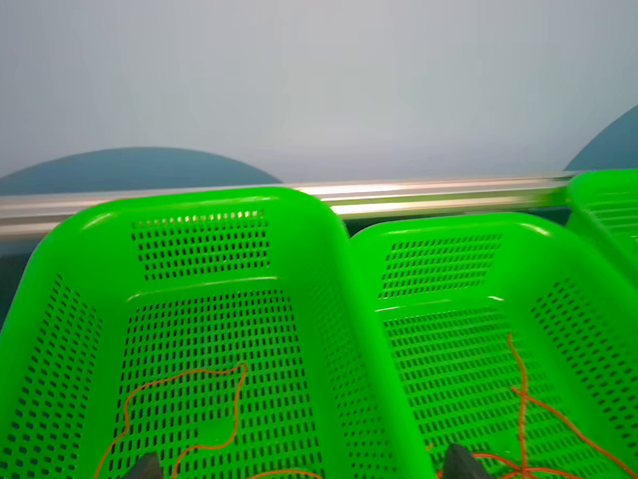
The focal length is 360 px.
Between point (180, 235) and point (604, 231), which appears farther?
point (604, 231)

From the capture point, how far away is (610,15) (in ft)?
1.246

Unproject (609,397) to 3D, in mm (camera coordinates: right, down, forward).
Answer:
(262, 133, 331)

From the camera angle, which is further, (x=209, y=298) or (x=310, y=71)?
(x=209, y=298)

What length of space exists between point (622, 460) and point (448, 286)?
0.197 meters

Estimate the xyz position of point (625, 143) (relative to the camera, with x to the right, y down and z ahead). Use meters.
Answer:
(0.413, -0.121, 0.509)

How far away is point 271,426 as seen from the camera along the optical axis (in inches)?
11.53

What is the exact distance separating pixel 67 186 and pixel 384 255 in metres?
0.335

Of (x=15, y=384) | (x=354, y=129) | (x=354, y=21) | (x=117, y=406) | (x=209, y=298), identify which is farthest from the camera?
(x=354, y=129)

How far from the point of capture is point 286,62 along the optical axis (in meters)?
0.336

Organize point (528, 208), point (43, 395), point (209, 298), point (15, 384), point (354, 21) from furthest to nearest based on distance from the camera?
point (528, 208) > point (209, 298) > point (354, 21) > point (43, 395) > point (15, 384)

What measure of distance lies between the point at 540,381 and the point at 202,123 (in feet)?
1.359

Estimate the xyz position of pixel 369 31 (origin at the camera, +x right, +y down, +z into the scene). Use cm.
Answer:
(4.5, -17.8, 33.7)

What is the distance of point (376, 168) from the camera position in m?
0.442

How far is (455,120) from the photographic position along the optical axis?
42.4 centimetres

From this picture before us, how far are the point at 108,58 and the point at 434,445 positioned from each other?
0.418 meters

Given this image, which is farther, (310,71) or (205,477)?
(310,71)

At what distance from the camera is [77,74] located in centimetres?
29.9

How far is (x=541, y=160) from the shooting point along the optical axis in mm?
498

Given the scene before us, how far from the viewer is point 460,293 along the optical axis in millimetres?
409

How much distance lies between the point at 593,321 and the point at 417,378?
0.567 ft

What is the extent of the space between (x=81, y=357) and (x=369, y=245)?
270mm

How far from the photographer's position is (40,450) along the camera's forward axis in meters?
0.231
